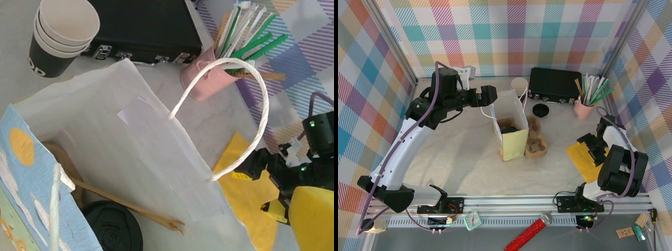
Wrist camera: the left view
gripper lateral delta to the bag near x=154, y=158 ... Right: 13 mm
tool tip to the bag near x=154, y=158 along axis ... 168 mm
the coffee near x=113, y=240 lateral side vs the fingertips ... Left
the wooden stirrer near x=131, y=206 from fingertips, gripper axes ... Left: 12 mm, down: 196 mm and forward: 178 mm
Image vertical correction to aim the fingers at the coffee near x=113, y=240 ... Down
the coffee near x=113, y=240 z distance from camera ... 308 mm
